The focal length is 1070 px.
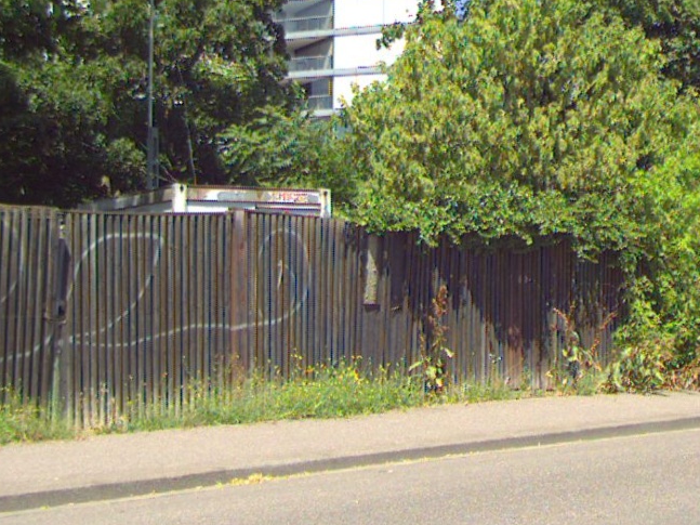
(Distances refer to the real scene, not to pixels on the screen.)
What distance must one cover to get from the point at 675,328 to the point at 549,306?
2.11 m

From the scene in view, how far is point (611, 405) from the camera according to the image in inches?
453

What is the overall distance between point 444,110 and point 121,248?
25.6 feet

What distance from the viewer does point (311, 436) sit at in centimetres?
938

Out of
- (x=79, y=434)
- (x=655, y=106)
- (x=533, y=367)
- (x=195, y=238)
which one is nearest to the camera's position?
(x=79, y=434)

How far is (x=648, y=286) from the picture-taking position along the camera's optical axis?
589 inches

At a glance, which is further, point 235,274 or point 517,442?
point 235,274

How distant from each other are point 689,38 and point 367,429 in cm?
1463

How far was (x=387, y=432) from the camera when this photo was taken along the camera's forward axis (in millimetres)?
9534

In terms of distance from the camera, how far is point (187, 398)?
34.3ft

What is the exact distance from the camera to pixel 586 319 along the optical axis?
14.4 m

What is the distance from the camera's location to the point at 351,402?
11.1 meters

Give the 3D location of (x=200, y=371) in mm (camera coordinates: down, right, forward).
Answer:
(1063, -1505, 10803)

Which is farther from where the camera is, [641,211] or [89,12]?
[89,12]

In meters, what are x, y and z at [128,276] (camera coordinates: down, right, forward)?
(0.13, -2.15, 10.39)

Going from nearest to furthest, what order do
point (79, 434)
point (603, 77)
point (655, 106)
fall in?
1. point (79, 434)
2. point (603, 77)
3. point (655, 106)

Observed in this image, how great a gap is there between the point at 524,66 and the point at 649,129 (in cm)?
224

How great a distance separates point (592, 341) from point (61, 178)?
23.9m

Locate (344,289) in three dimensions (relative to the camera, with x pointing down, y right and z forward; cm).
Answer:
(29, -6, 1189)

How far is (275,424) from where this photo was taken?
987cm

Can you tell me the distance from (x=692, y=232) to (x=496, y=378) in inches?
158

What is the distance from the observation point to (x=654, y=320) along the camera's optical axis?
1494 centimetres

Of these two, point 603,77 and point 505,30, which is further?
point 603,77
